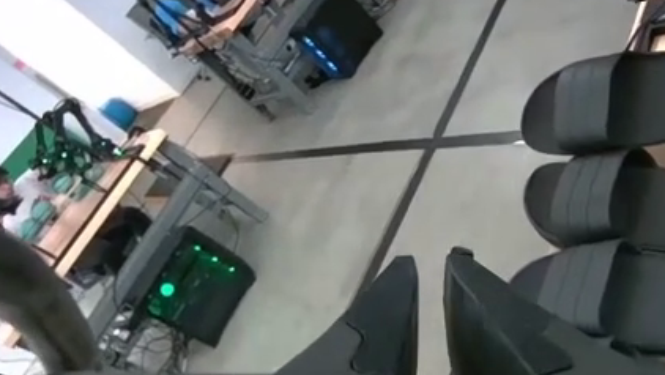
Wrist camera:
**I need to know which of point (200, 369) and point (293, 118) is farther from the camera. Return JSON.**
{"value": "point (293, 118)"}

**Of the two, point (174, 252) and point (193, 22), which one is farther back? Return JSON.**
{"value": "point (193, 22)"}

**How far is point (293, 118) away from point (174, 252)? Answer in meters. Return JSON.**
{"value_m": 1.6}

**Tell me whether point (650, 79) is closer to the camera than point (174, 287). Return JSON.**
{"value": true}

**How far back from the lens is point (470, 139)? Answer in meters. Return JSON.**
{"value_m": 2.4}

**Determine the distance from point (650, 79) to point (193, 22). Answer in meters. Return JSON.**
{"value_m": 3.6}

